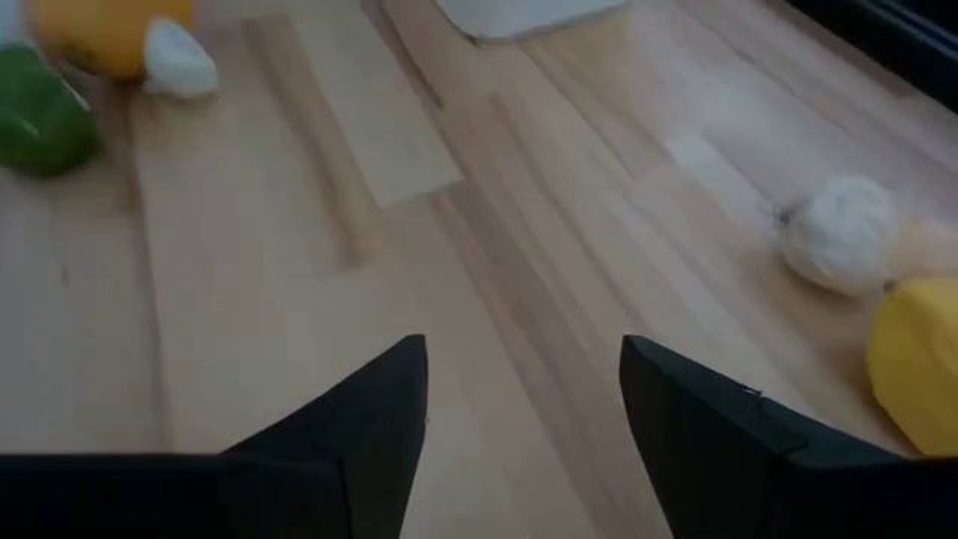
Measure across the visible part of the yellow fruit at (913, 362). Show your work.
True size ≈ 5.0 cm
Endpoints: (913, 282), (913, 442)
Size in pixels = 442 − 282 = 160 px
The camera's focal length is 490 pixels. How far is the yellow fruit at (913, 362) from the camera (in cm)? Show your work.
Distance from the camera = focal length × true size / size in pixels = 490 × 5.0 / 160 = 15.3 cm
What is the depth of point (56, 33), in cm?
22.3
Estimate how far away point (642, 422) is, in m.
0.094
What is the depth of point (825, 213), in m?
0.175
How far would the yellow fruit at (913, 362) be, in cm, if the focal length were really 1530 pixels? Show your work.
Distance from the camera = focal length × true size / size in pixels = 1530 × 5.0 / 160 = 47.8 cm
